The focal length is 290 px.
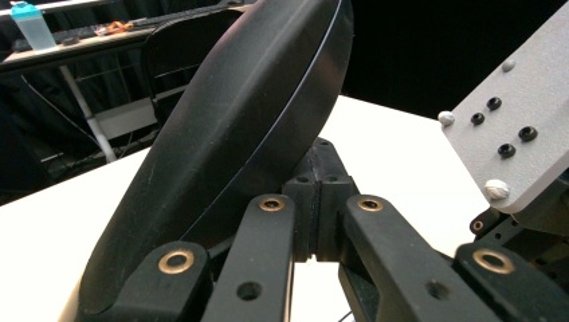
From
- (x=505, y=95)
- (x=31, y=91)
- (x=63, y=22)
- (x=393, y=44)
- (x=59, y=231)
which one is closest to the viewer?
(x=505, y=95)

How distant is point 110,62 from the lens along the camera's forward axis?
5.387ft

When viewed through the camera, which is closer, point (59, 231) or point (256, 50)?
point (256, 50)

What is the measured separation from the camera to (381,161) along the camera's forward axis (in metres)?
0.35

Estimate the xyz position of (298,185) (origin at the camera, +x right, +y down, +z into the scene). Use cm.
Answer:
(0.5, 0.7, 8.5)

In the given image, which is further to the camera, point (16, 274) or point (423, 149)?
point (423, 149)

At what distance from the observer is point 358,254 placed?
69 millimetres

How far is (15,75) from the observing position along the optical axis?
32.46 inches

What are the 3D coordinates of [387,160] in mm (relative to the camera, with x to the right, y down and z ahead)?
(127, 0, 355)

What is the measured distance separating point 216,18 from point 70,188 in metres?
0.84

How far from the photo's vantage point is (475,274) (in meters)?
0.06

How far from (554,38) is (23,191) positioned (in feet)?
6.00

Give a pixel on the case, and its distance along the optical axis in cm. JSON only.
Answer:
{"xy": [247, 134], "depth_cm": 7.9}

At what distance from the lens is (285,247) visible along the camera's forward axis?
0.06 metres

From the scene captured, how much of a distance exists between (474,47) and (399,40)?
263 mm

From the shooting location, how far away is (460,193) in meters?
0.29

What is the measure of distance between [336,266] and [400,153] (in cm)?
18.7

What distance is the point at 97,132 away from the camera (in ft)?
4.66
